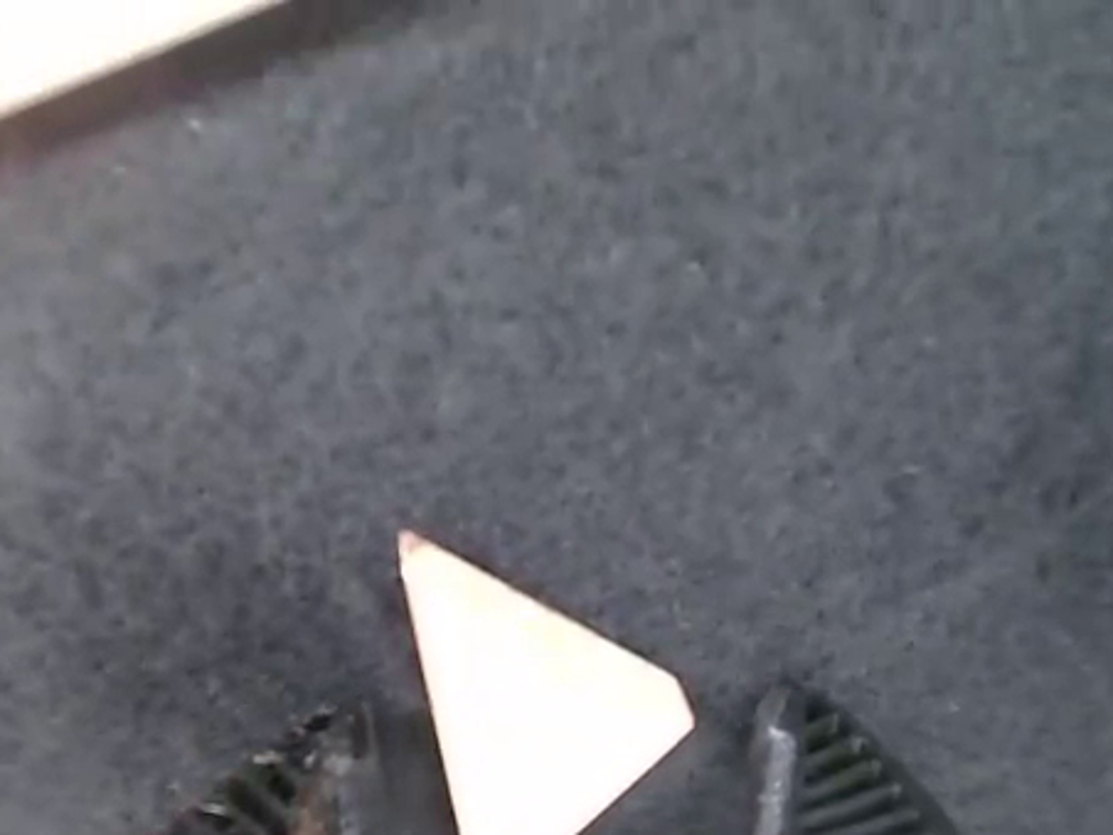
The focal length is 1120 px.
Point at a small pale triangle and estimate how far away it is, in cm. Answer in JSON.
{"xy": [540, 713], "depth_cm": 11.9}
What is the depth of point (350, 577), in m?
0.111
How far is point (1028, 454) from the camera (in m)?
0.104
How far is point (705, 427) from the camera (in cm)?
10.3
